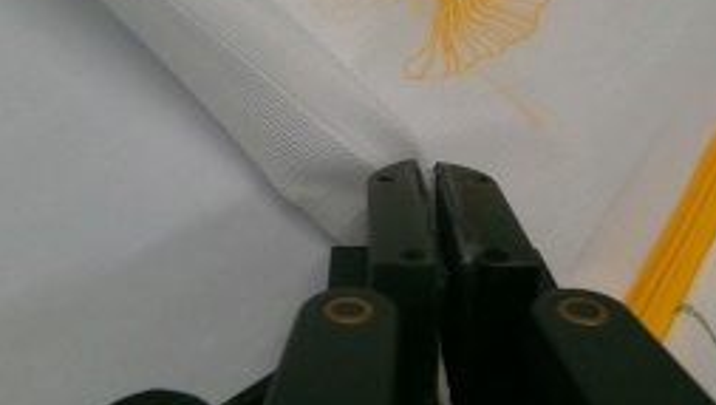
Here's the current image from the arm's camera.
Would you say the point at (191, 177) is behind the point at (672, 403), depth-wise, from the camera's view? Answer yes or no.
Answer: Yes.
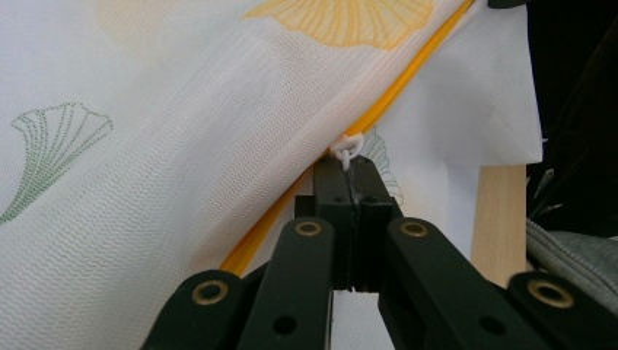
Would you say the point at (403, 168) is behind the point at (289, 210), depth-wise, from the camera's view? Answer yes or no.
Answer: Yes.
